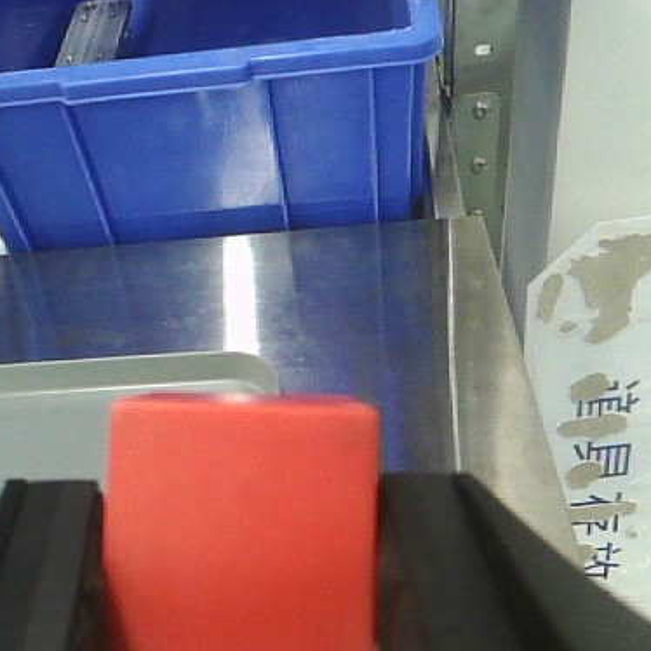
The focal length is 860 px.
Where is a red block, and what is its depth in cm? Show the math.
Position in the image: (242, 495)
Edge pixels: (105, 535), (374, 542)
Size in the image = √((374 - 105)² + (542 - 535)²) = 269 px
Physical size ≈ 3.3 cm
Distance = focal length × physical size / size in the image = 860 × 3.3 / 269 = 10.6 cm
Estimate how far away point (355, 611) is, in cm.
10.5
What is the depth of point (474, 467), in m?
0.418
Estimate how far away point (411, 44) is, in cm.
49.4
